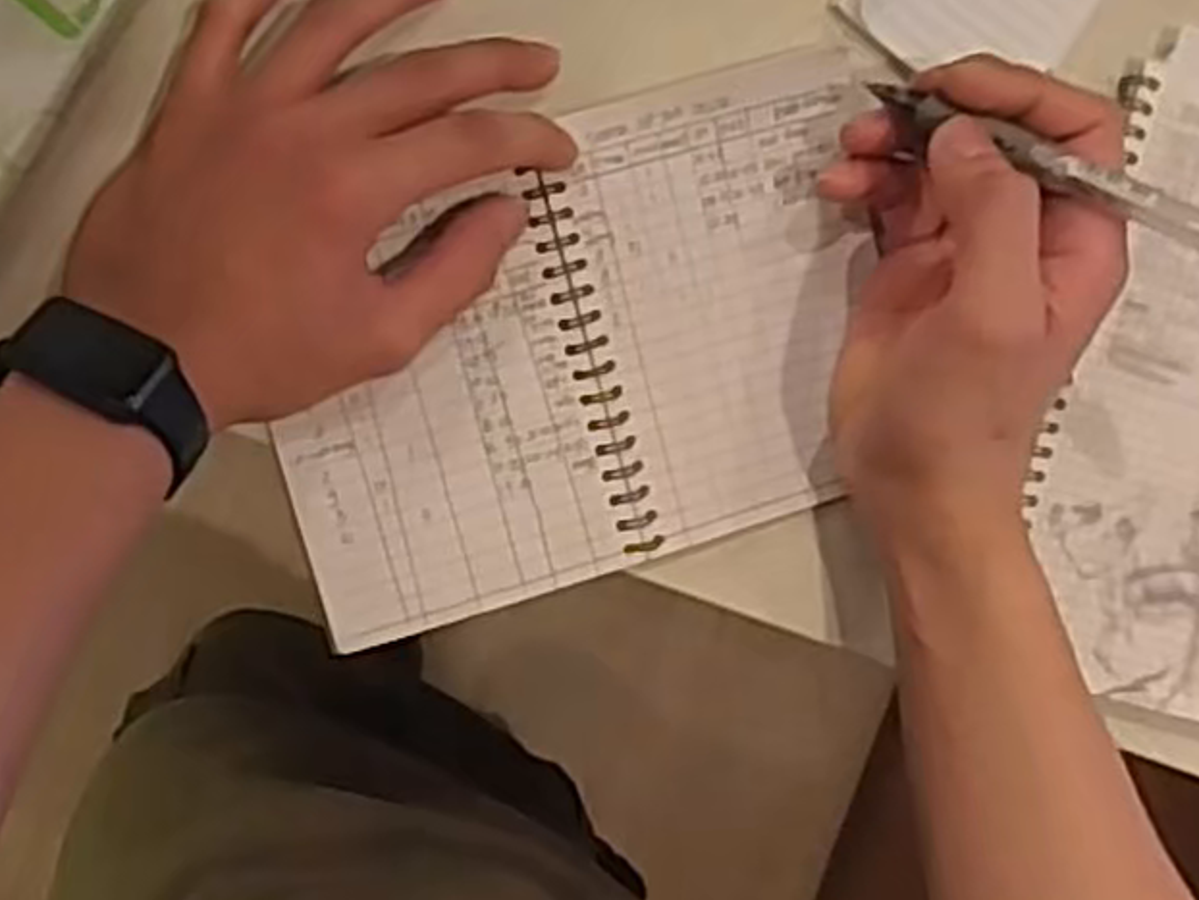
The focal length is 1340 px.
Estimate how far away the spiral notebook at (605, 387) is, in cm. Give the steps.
Edges: (270, 435), (860, 256)
Actual size ≈ 19.8 cm
Size in pixels = sqrt((860 - 270)^2 + (435 - 256)^2) = 617 px
Distance = focal length * actual size / size in pixels = 1340 * 19.8 / 617 = 43.0 cm
